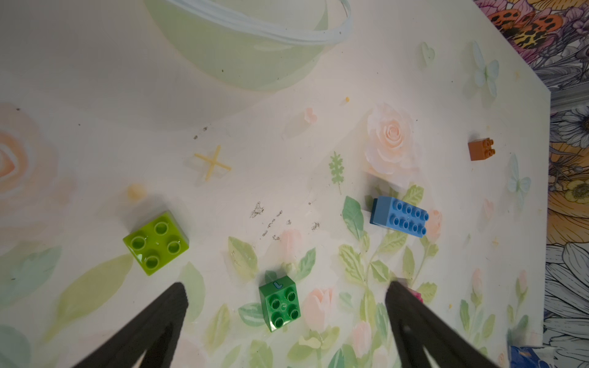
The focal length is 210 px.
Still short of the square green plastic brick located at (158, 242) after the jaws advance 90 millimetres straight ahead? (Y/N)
N.

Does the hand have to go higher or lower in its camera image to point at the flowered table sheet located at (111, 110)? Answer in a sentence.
In my own camera frame, to point at the flowered table sheet I have to go up.

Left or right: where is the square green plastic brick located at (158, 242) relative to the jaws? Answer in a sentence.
To grasp the square green plastic brick located at (158, 242), the jaws have to slide left.

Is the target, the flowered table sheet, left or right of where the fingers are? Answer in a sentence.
The side of the gripper that the flowered table sheet is on is the left.

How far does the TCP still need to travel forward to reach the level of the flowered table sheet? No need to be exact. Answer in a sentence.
In the gripper's forward direction, the gap from the tips to the flowered table sheet measures 104 millimetres.

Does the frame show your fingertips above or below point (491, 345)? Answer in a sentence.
In the frame, the fingertips are above point (491, 345).

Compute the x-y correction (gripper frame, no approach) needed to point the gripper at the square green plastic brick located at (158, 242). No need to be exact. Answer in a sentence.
Aligning the claw with the square green plastic brick located at (158, 242) in gripper coordinates takes 97 millimetres to the left and 21 millimetres down.

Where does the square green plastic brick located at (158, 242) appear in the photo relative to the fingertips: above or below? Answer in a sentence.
In the photo, the square green plastic brick located at (158, 242) is above the fingertips.

